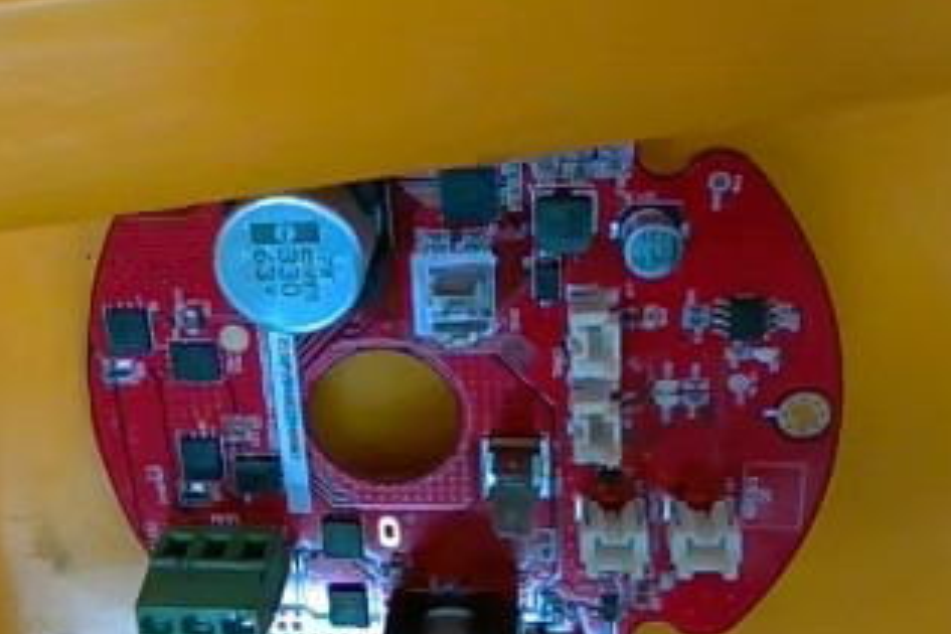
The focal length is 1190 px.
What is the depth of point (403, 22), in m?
0.071
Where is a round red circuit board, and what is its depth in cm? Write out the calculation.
Position in the image: (671, 427)
Edges: (131, 522), (839, 419)
Size in the image = √((839 - 131)² + (522 - 419)²) = 715 px
Actual size ≈ 9.0 cm
Distance from the camera = focal length · actual size / size in the image = 1190 · 9.0 / 715 = 15.0 cm
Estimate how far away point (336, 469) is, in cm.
14.9
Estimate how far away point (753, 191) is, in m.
0.131
